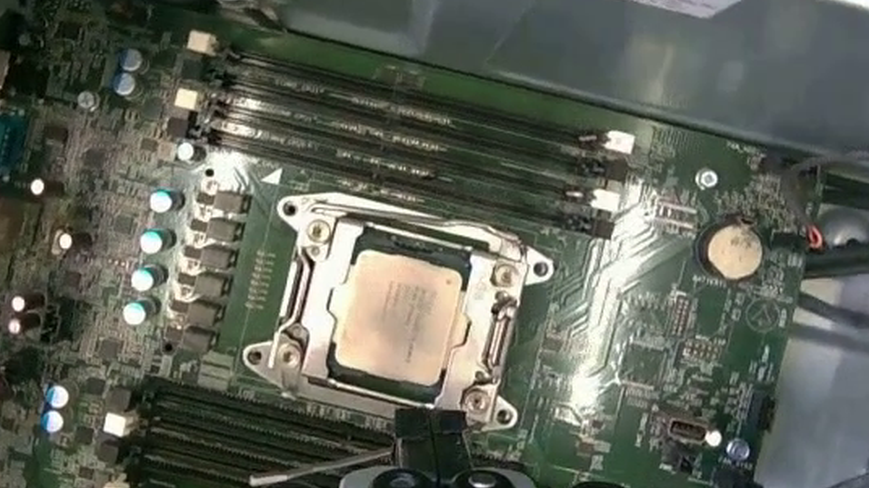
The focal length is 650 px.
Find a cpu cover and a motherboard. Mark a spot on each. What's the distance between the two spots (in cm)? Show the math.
Cpu cover: pixel (496, 328), depth ≈ 23.0 cm
Motherboard: pixel (636, 328), depth ≈ 23.6 cm
Offset in the image plane ≈ 5.3 cm
Depth offset = 23.6 − 23.0 = 0.6 cm
Total distance = √(offset in the image plane² + depth offset²) = √(5.3² + 0.6²) = 5.3 cm
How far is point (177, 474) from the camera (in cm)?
23.3
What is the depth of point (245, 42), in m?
0.23
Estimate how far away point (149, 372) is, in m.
0.24
